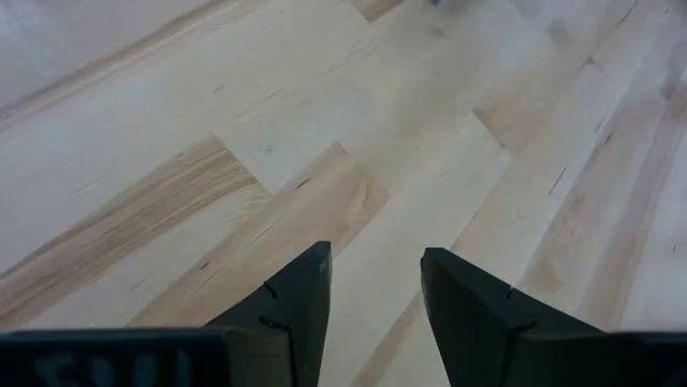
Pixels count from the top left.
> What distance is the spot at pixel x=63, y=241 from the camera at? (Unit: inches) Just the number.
5.6
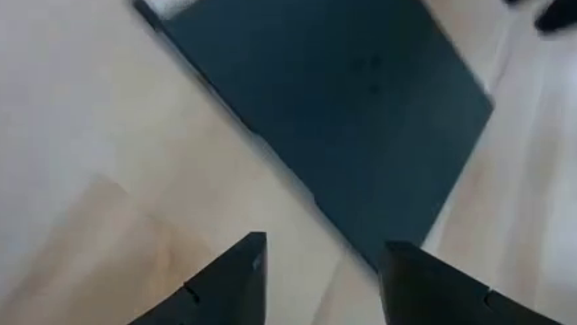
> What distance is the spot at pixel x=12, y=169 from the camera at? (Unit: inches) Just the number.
4.8
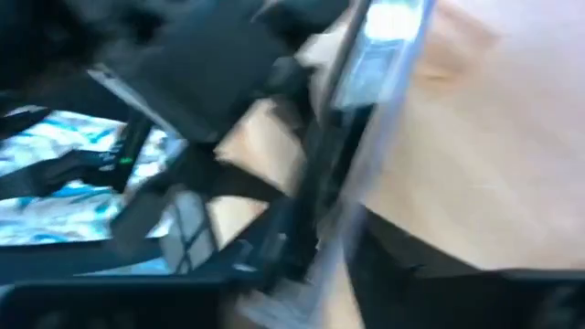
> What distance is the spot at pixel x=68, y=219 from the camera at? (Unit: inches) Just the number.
86.9
